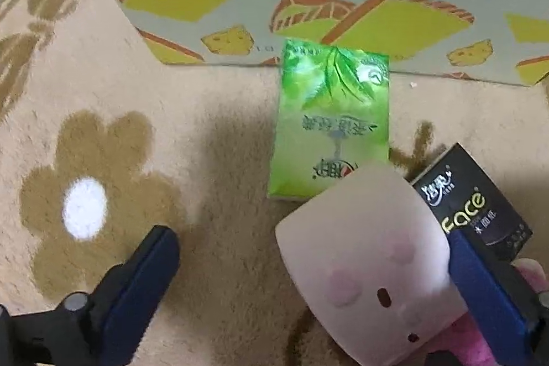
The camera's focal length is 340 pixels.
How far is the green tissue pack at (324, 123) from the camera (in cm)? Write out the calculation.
Physical size ~ 5.2 cm
Opposite edges: (276, 118), (388, 130)
Size in the image = sqrt((388 - 276)**2 + (130 - 118)**2) = 113 px
Distance from the camera = focal length * physical size / size in the image = 340 * 5.2 / 113 = 15.6 cm
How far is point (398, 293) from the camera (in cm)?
10.2
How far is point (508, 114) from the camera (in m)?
0.188
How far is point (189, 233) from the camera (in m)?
0.160
